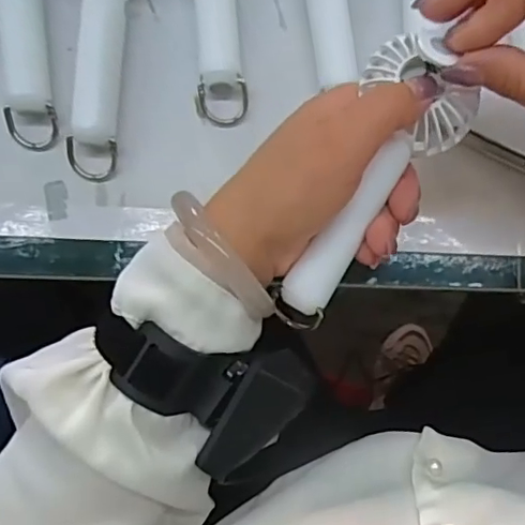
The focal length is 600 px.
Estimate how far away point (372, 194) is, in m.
0.274
